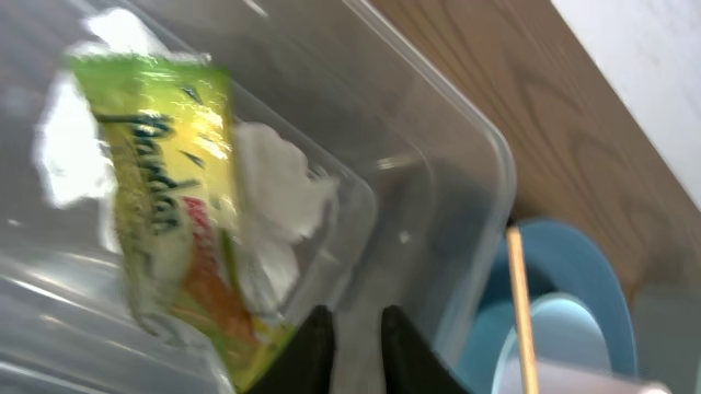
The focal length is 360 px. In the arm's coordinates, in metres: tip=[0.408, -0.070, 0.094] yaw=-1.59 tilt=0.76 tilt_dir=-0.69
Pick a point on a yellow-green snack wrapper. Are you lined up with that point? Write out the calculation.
Yellow-green snack wrapper: pixel (157, 97)
Spot straight below the gripper: (252, 282)
Offset right in the picture ≈ -0.048 m
Offset up in the picture ≈ 0.067 m
Picture right, in the arm's axes = (cos(yaw), sin(yaw)) = (cos(-1.59), sin(-1.59)) = (-0.019, -1.000)
Picture up, in the arm's axes = (-sin(yaw), cos(yaw)) = (1.000, -0.019)
Move = offset right × picture right + offset up × picture up = -0.048 × (-0.019, -1.000) + 0.067 × (1.000, -0.019) = (0.068, 0.047) m
Goal = tip + move = (0.408, -0.070) + (0.068, 0.047) = (0.476, -0.023) m
Length of the move = √(0.068² + 0.047²) = 0.083 m
Lined up (within 0.02 m)? 0.083 ≥ 0.02, so no
